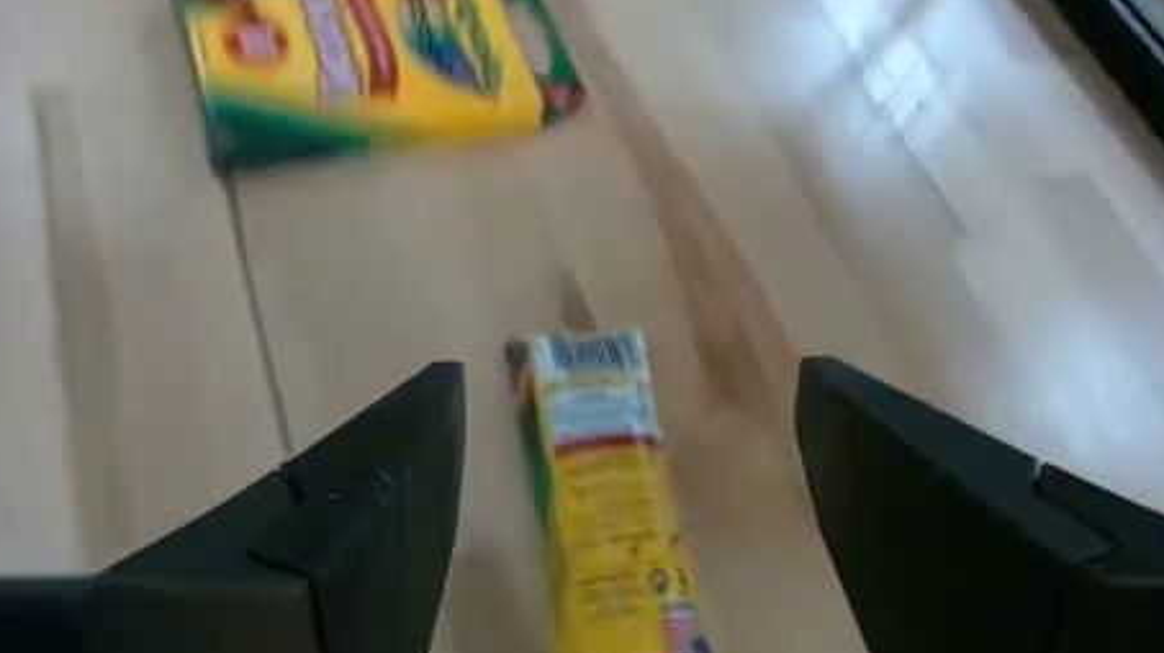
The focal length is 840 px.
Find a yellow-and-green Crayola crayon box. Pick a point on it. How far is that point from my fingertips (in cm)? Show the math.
Where the fingertips would meet: pixel (653, 405), depth ≈ 10.9 cm
Yellow-and-green Crayola crayon box: pixel (361, 55), depth ≈ 24.9 cm
Forward = object depth - fingertip depth = 24.9 - 10.9 = 14.0 cm
Right of the fingertips ≈ -7.4 cm
Down from the fingertips ≈ -8.1 cm
Total distance = √(forward² + right² + down²) = √(14.0² + (-7.4)² + (-8.1)²) = 17.8 cm
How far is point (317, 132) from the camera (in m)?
0.232
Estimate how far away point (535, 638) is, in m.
0.190
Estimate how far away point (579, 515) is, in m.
0.188
